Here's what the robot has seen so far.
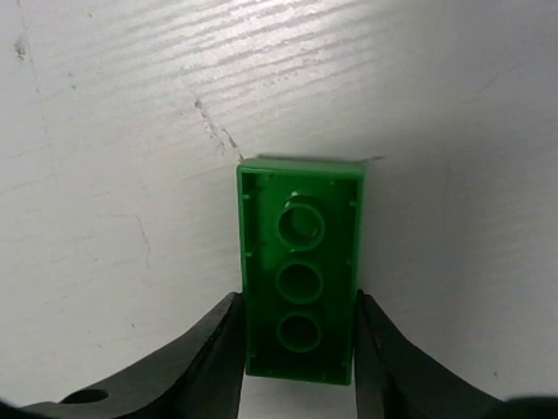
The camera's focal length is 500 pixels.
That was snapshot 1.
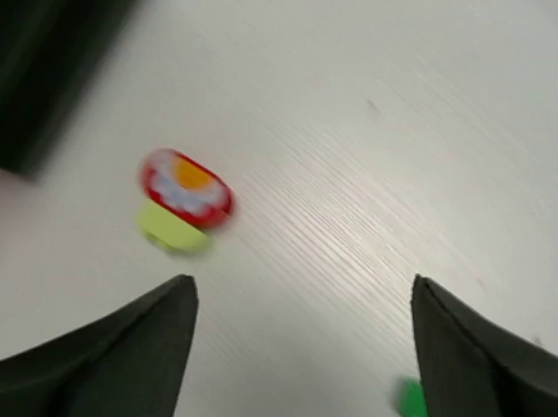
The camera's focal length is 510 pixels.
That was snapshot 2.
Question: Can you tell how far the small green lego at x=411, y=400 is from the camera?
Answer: approximately 322 millimetres

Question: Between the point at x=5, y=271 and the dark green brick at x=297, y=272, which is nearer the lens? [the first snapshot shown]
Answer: the dark green brick at x=297, y=272

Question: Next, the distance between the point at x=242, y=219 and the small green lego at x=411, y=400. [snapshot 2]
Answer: approximately 176 millimetres

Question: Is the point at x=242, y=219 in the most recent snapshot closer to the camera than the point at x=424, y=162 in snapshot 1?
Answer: nope

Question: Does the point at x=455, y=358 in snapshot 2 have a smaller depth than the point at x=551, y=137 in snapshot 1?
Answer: yep

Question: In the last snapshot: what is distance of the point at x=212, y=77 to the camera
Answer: approximately 406 millimetres

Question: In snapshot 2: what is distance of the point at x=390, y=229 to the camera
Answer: approximately 363 millimetres

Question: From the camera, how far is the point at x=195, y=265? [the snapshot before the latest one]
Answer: approximately 154 millimetres

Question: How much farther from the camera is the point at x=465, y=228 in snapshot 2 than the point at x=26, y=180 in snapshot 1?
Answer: 200 millimetres

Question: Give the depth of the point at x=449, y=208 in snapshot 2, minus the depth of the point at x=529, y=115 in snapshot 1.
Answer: 240 millimetres

